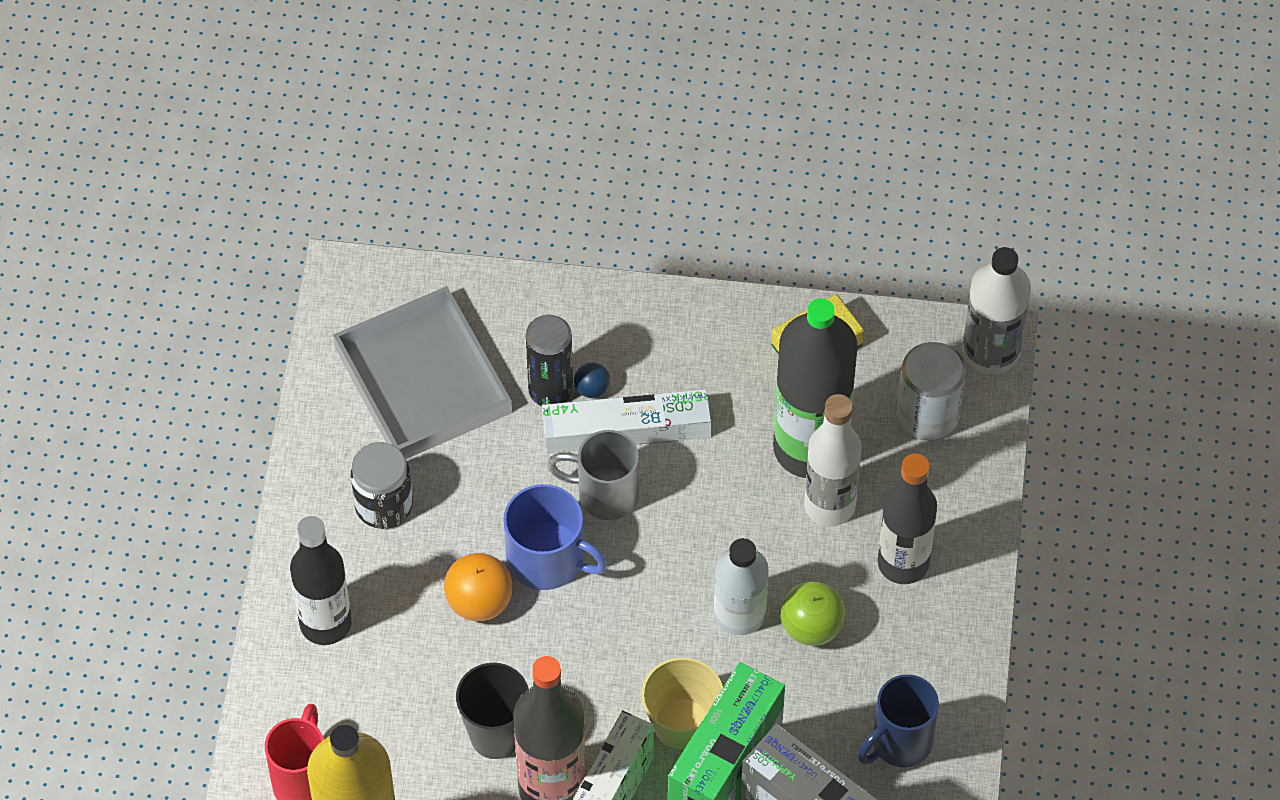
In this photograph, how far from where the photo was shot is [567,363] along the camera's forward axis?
15.162 feet

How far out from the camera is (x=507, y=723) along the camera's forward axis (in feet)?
14.73

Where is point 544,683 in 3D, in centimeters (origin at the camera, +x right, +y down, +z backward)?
(-10.0, 29.8, -419.3)

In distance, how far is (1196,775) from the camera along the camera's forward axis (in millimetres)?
5441

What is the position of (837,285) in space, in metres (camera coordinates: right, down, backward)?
(0.288, -0.167, -5.825)

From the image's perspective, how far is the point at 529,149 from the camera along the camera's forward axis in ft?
19.49

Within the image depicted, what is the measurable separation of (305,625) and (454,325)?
44.5 cm

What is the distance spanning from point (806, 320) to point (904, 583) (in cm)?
36.0

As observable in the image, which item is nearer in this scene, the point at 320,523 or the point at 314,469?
the point at 320,523

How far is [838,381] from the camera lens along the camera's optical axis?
4463 millimetres

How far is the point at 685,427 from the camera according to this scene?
464.8 cm

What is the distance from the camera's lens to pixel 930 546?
453.3 centimetres

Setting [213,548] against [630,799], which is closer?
[630,799]

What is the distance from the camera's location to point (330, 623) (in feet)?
14.76

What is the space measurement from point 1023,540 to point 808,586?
1162 millimetres

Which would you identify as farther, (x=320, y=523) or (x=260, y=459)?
(x=260, y=459)

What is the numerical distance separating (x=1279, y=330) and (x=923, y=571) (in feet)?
4.55
